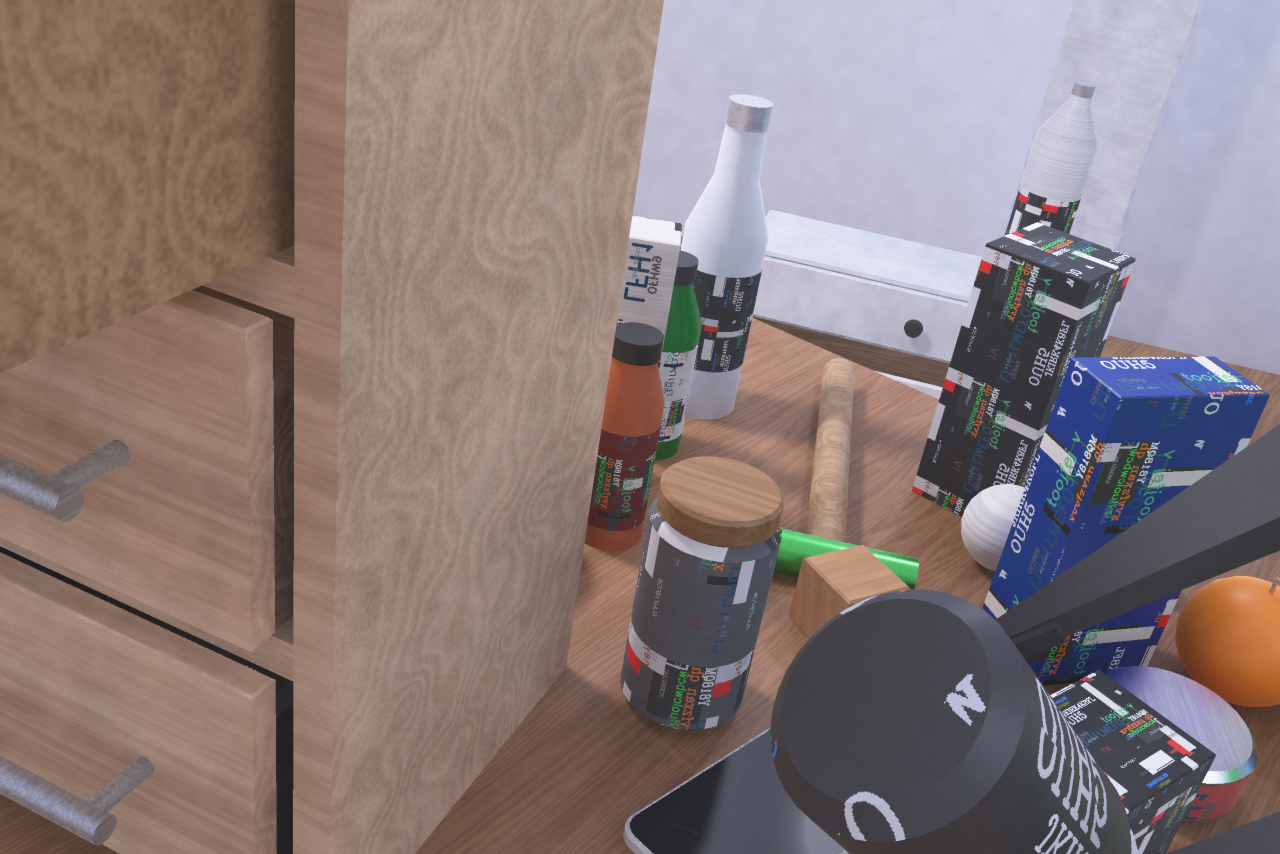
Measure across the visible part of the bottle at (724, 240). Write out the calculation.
Actual span ≈ 23.5 cm
Edges: (689, 417), (753, 96)
Apparent span = √((753 − 689)² + (417 − 96)²) = 327 px
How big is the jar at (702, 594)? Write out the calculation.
Actual span ≈ 13.8 cm
Edges: (678, 728), (727, 458)
Apparent span = √((727 − 678)² + (728 − 458)²) = 274 px
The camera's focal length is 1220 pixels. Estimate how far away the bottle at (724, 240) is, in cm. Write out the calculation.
Depth = focal length × actual span ÷ apparent span = 1220 × 23.5 ÷ 327 = 87.7 cm
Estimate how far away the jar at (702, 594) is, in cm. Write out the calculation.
Depth = focal length × actual span ÷ apparent span = 1220 × 13.8 ÷ 274 = 61.4 cm
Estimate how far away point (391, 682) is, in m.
0.451
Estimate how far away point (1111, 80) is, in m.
2.513
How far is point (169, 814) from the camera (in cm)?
46.1
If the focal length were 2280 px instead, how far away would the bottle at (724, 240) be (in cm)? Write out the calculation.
Depth = focal length × actual span ÷ apparent span = 2280 × 23.5 ÷ 327 = 163.9 cm
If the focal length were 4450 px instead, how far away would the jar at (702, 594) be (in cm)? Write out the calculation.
Depth = focal length × actual span ÷ apparent span = 4450 × 13.8 ÷ 274 = 224.1 cm
